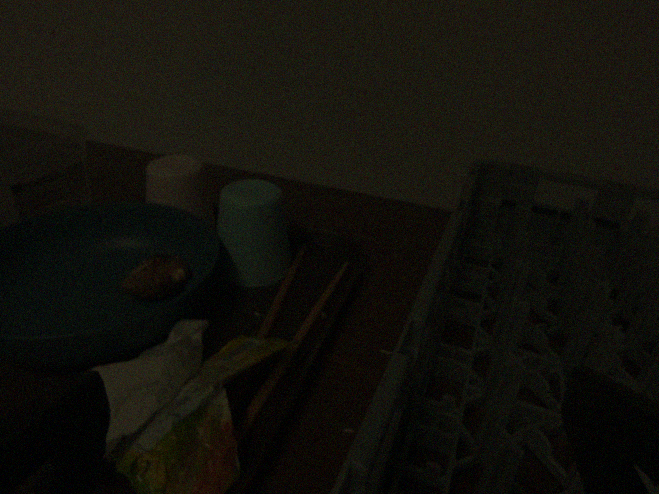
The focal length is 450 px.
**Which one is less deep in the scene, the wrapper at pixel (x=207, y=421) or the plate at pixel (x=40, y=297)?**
That's the wrapper.

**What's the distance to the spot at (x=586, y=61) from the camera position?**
It's roughly 0.486 m from the lens.

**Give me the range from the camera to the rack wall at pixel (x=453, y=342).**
Looks like 0.366 m.

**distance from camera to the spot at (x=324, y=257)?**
It's roughly 0.471 m from the lens.

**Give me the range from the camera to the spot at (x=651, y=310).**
The depth is 0.351 m.

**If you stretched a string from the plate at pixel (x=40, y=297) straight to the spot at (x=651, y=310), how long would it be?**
0.507 m

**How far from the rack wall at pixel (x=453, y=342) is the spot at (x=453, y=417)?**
Estimated: 0.091 m.

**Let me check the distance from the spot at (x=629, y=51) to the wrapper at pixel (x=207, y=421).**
They're about 0.546 m apart.

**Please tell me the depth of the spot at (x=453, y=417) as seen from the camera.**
Roughly 0.284 m.

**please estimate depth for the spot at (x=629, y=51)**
Around 0.470 m.

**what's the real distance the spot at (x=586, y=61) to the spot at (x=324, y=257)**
That's roughly 0.365 m.

